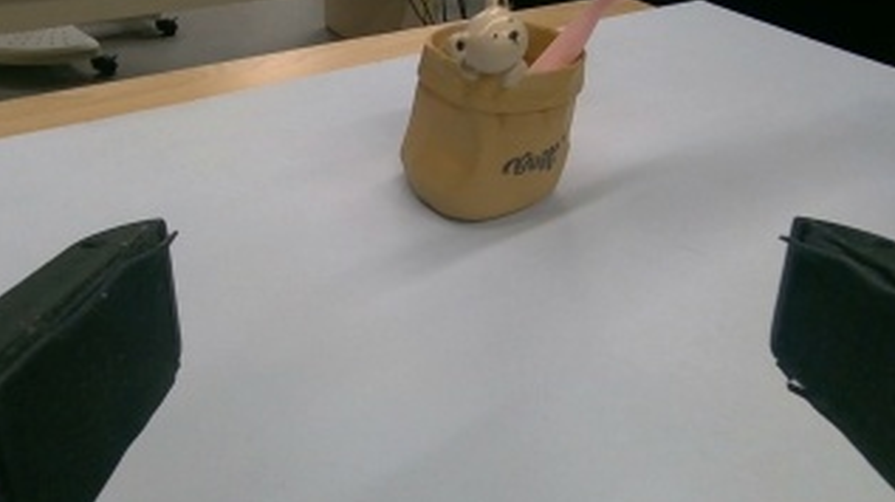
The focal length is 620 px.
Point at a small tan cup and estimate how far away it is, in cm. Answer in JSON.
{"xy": [487, 142], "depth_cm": 27.6}
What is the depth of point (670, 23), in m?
0.576
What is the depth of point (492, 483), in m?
0.192
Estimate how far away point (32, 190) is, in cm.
30.4
